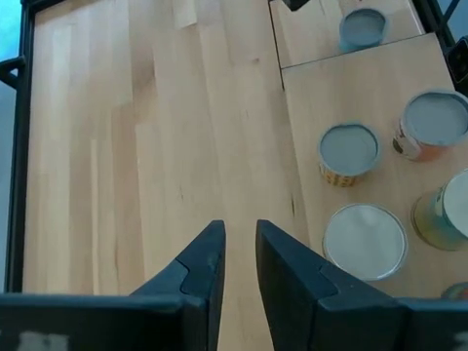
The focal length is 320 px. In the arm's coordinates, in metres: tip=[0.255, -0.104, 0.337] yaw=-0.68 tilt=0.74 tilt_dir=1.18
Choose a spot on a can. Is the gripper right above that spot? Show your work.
Can: at (437, 121)
Going straight down, the gripper lands at: (283, 279)
Offset right in the picture ~ 0.169 m
Offset up in the picture ~ 0.143 m
Picture right, in the arm's axes = (cos(yaw), sin(yaw)) = (cos(-0.68), sin(-0.68)) = (0.778, -0.629)
Picture up, in the arm's axes = (-sin(yaw), cos(yaw)) = (0.629, 0.778)
Move = offset right * picture right + offset up * picture up = 0.169 * (0.778, -0.629) + 0.143 * (0.629, 0.778) = (0.221, 0.005) m
Target = tip + move = (0.255, -0.104) + (0.221, 0.005) = (0.476, -0.099) m
Distance to move = sqrt(0.221**2 + 0.005**2) = 0.221 m
Lined up (within 0.02 m)? 0.221 >= 0.02, so no
